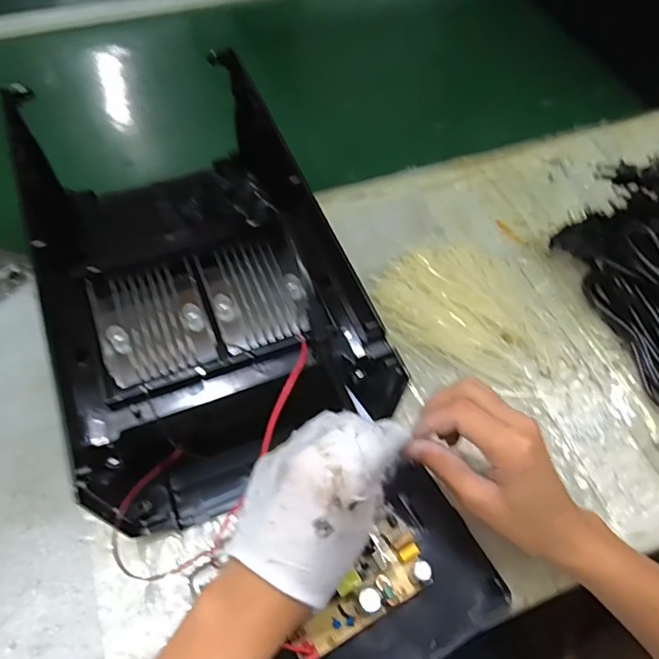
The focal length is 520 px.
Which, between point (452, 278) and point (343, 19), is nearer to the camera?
point (452, 278)

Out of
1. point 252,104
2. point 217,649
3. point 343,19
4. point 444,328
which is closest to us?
point 217,649

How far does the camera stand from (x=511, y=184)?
582 millimetres

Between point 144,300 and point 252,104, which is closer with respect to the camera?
point 144,300

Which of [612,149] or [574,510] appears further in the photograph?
[612,149]

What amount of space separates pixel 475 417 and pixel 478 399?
16 mm

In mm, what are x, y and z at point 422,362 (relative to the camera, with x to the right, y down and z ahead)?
(82, 29, 462)

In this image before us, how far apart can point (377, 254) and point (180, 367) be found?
251 millimetres

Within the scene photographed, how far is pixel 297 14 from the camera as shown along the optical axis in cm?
80.3

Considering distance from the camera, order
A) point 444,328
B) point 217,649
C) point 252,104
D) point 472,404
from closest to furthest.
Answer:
point 217,649 → point 472,404 → point 252,104 → point 444,328

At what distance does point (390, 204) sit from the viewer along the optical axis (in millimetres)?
548

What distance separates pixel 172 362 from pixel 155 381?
0.051ft

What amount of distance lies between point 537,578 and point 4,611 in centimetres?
37.3

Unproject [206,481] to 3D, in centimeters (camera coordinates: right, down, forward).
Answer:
(-9.3, 11.5, 39.3)

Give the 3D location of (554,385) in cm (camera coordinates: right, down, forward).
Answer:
(19.6, 5.0, 45.9)

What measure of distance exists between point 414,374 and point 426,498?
0.368ft

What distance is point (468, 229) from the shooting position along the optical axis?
54.2 centimetres

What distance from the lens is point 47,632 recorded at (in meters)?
0.344

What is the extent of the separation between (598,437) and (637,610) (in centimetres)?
13.5

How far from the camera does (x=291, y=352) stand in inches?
14.00

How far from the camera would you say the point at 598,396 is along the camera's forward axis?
453 mm

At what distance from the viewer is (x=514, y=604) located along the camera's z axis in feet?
1.205

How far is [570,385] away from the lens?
460mm
